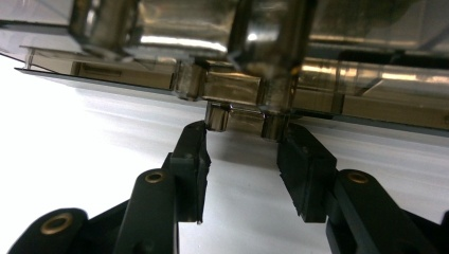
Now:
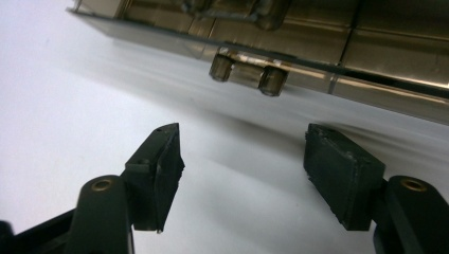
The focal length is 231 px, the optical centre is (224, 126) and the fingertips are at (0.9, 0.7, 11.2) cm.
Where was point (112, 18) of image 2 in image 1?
[70, 75]
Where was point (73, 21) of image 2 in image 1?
[26, 76]
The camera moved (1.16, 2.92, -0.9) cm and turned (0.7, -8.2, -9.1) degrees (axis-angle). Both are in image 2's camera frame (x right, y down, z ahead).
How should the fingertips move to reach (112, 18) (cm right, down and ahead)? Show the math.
Match in image 1: (70, 75)
Lens distortion: small
Corrected for the turn = (70, 75) rotated by (-0.7, 8.2, 9.1) degrees = (123, 62)
Parallax in y = 62 − 18 = 44 px
Pixels from centre = 62 − 126 = -64 px
Depth = (focal length × move down − pixels from centre × move ahead) ÷ parallax = (231 × 2.92 − (-64) × (-0.9)) ÷ 44 = (674.52 − 57.6) ÷ 44 = 616.92 ÷ 44 = 14.0 cm
Right of the camera = (x − centre x) × depth ÷ focal length = (112 − 224) × 14.0 ÷ 231 = -6.8 cm
Down from the camera = (y − centre y) × depth ÷ focal length = (18 − 126) × 14.0 ÷ 231 = -6.5 cm
From the fingertips = (right, down, depth) − fingertips = (-6.8, -6.5, 14.0) − (0.9, 0.7, 11.2) = (-7.7, -7.2, 2.8) cm
Between the fingers? no
